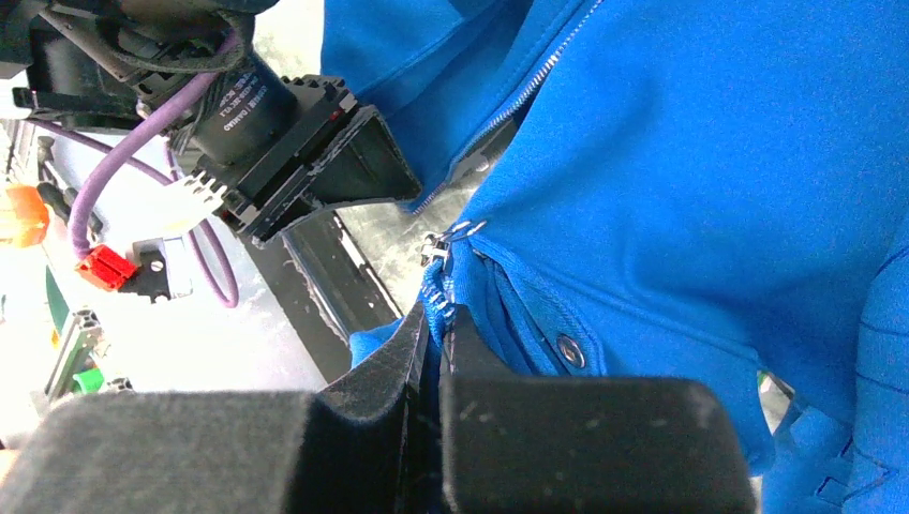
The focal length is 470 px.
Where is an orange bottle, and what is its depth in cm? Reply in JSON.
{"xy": [24, 211], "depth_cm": 67.8}
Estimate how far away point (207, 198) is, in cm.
23.7
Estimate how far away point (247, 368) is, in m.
0.495
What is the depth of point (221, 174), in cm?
23.7
